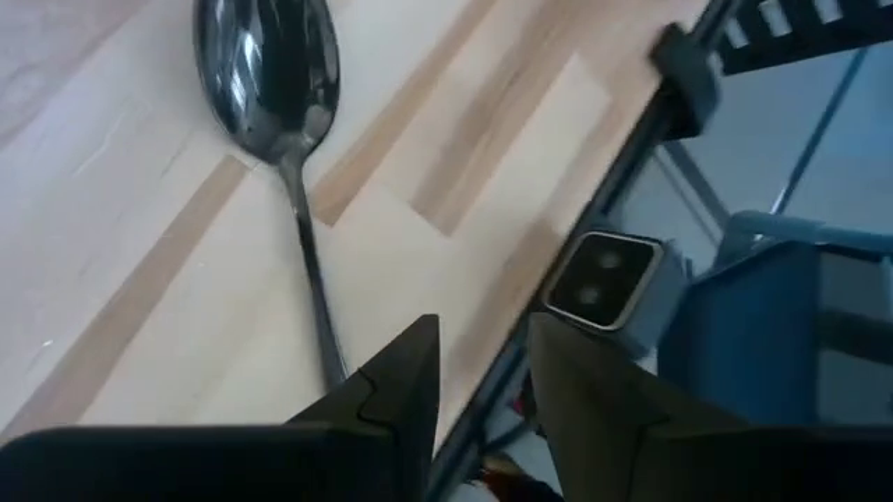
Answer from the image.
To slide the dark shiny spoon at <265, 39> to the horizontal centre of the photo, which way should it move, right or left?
right
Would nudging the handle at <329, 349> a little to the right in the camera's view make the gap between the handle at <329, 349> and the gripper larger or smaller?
smaller
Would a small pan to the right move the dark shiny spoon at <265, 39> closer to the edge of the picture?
yes
